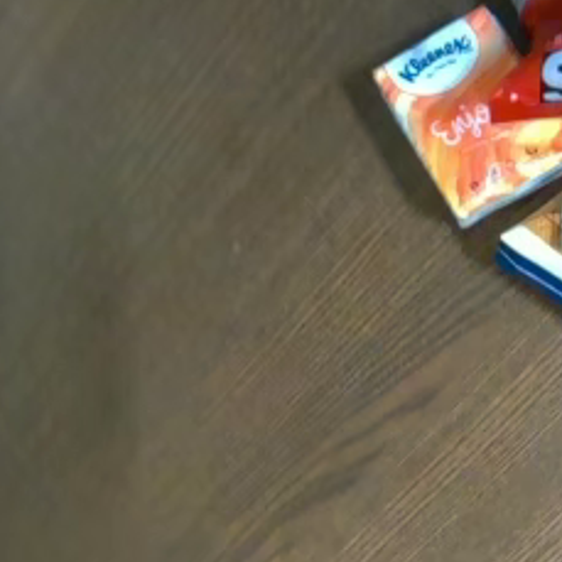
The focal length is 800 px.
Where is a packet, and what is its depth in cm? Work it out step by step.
Position in the image: (489, 160)
Endpoints: (429, 35), (525, 192)
Size in the image = sqrt((525 - 429)**2 + (192 - 35)**2) = 184 px
Actual size ~ 7.5 cm
Distance from the camera = focal length * actual size / size in the image = 800 * 7.5 / 184 = 32.6 cm
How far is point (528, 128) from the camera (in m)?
0.304
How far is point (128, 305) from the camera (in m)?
0.408
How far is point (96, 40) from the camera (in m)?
0.423
